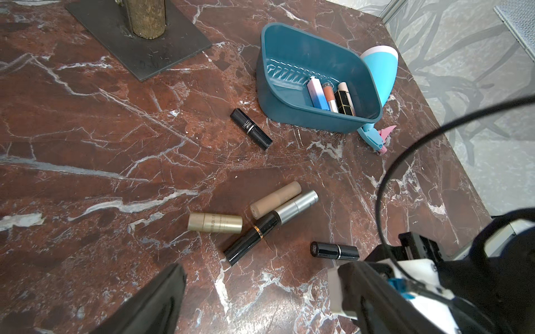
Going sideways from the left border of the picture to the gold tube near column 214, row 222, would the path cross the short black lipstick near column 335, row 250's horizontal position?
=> No
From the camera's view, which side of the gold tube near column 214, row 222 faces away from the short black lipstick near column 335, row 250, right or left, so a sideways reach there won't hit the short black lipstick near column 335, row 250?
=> Left
